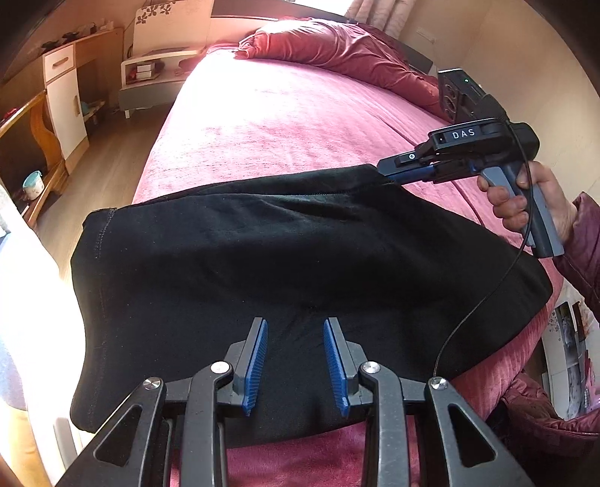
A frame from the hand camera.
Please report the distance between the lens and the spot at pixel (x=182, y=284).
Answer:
14.5 centimetres
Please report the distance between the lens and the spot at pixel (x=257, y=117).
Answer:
32.3 centimetres
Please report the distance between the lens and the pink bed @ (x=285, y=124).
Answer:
32.5 centimetres
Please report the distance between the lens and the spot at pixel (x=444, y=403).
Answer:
5.4 centimetres
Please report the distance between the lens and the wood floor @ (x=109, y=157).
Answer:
80.6 centimetres
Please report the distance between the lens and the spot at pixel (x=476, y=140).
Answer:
12.8 centimetres
